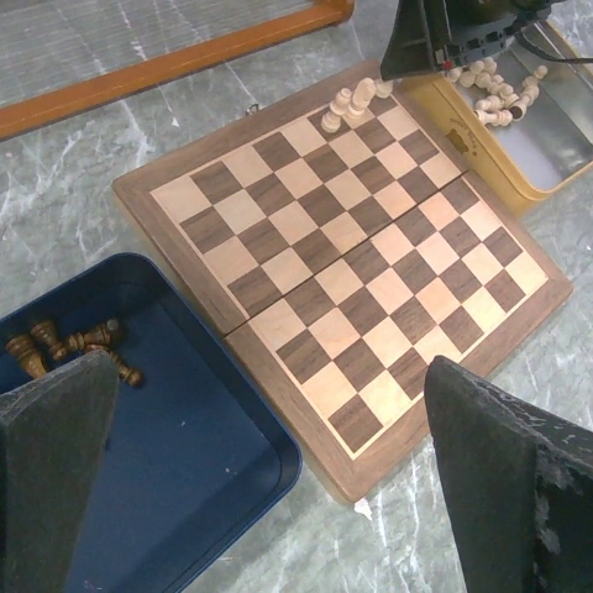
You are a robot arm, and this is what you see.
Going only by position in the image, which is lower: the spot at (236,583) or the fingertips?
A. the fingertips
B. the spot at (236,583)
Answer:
B
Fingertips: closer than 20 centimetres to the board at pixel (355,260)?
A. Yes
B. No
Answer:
B
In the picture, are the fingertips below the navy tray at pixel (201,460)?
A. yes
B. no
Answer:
B
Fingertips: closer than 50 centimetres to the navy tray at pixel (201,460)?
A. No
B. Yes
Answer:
B
